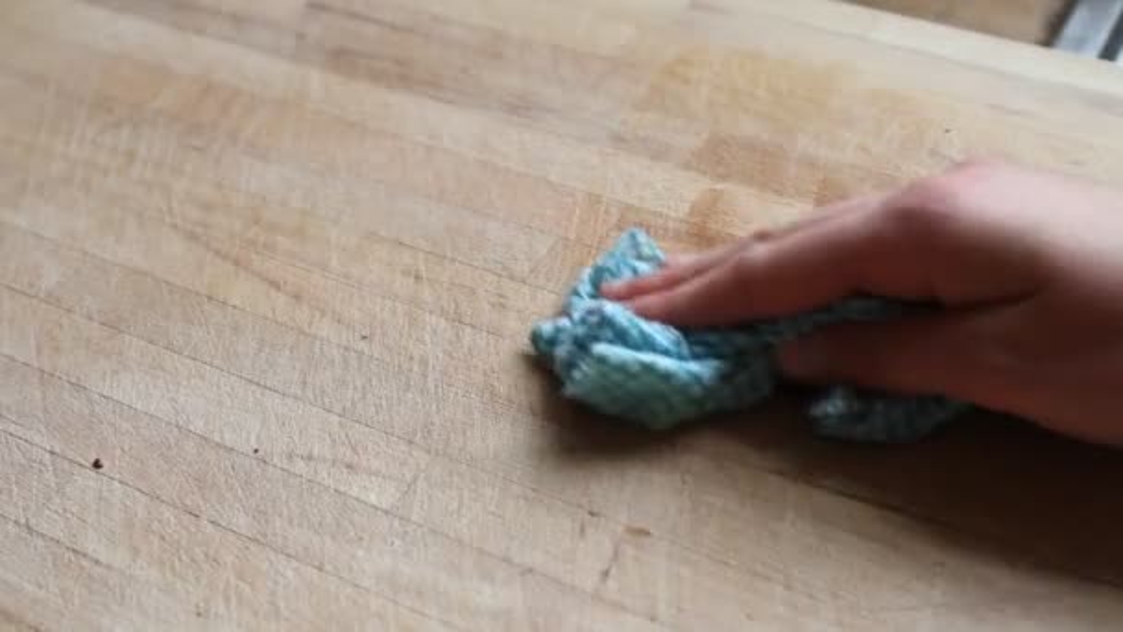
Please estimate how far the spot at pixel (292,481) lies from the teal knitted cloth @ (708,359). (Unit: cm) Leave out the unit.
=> 14.0
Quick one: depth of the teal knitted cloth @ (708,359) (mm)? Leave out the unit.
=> 607
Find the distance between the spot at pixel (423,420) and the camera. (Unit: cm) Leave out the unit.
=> 61.2
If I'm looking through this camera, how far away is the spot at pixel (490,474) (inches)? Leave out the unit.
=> 23.5
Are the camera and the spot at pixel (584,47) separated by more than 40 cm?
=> yes
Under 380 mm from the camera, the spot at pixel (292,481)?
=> no
